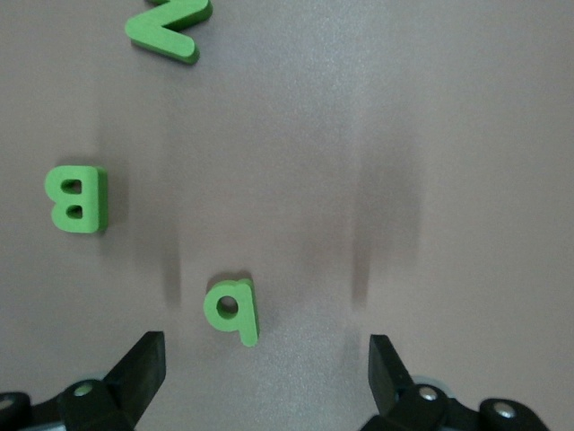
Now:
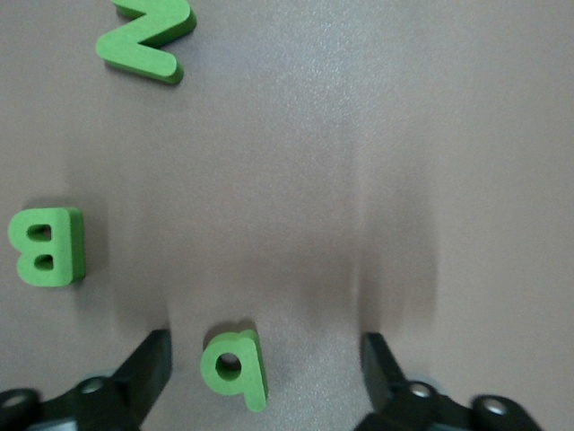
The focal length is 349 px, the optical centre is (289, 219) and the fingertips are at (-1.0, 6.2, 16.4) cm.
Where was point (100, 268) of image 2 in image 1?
[121, 220]
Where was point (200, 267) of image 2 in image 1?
[207, 223]
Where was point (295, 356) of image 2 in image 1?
[283, 303]
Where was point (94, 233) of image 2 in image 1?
[117, 189]
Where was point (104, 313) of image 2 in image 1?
[123, 258]
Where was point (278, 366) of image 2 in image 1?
[269, 311]
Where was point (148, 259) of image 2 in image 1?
[162, 214]
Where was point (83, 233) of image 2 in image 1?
[107, 189]
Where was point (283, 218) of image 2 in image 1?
[280, 185]
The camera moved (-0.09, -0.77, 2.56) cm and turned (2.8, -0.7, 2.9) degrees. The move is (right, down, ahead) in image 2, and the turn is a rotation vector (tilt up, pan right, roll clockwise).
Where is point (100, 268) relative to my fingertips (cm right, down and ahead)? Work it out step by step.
Match in image 1: (121, 220)
Lens distortion: small
With the camera's turn undone = (121, 220) rotated by (-2.8, 0.7, -2.9) degrees = (127, 245)
Disparity in x = 127 - 100 = 27 px
Pixels from centre = 127 - 289 = -162 px
Depth = (focal length * move right - pixels from centre * move ahead) / disparity = (349 * (-0.09) - (-162) * 2.56) / 27 = (-31.41 - (-414.72)) / 27 = 383.31 / 27 = 14.2 cm
Right of the camera = (x - centre x) * depth / focal length = (100 - 289) * 14.2 / 349 = -7.7 cm
Down from the camera = (y - centre y) * depth / focal length = (268 - 219) * 14.2 / 349 = 2.0 cm
Offset = (right, down, depth) - fingertips = (-7.7, 2.0, 14.2) - (-1.0, 6.2, 16.4) = (-6.7, -4.2, -2.2) cm
Between the fingers? no
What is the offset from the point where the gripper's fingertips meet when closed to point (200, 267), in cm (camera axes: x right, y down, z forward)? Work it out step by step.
Match in image 1: (207, 223)
Lens distortion: small
With the camera's turn undone = (207, 223) rotated by (-2.8, 0.7, -2.9) degrees = (212, 244)
Disparity in y = 244 - 267 = -23 px
Pixels from centre = 244 - 219 = 25 px
Depth = (focal length * move down - pixels from centre * move ahead) / disparity = (349 * (-0.77) - 25 * 2.56) / (-23) = (-268.73 - 64) / (-23) = -332.73 / (-23) = 14.5 cm
Right of the camera = (x - centre x) * depth / focal length = (200 - 289) * 14.5 / 349 = -3.7 cm
Down from the camera = (y - centre y) * depth / focal length = (267 - 219) * 14.5 / 349 = 2.0 cm
Offset = (right, down, depth) - fingertips = (-3.7, 2.0, 14.5) - (-1.0, 6.2, 16.4) = (-2.7, -4.2, -1.9) cm
Between the fingers? no
